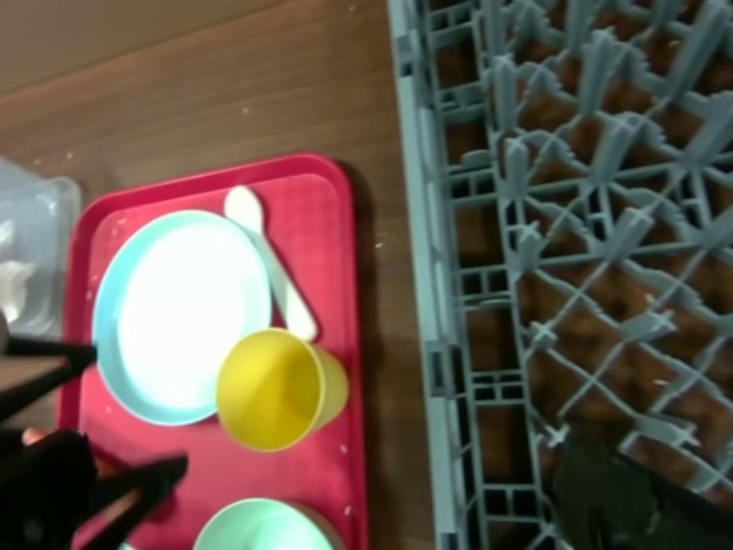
pixel (321, 34) behind pixel (365, 309) (depth)	63 mm
pixel (501, 329) z distance from camera	352 mm
depth reading for pixel (376, 277)	388 mm
proximity winner pixel (5, 161) vs pixel (674, 121)	Pixel (674, 121)
pixel (321, 34) to pixel (674, 121) dist	290 mm
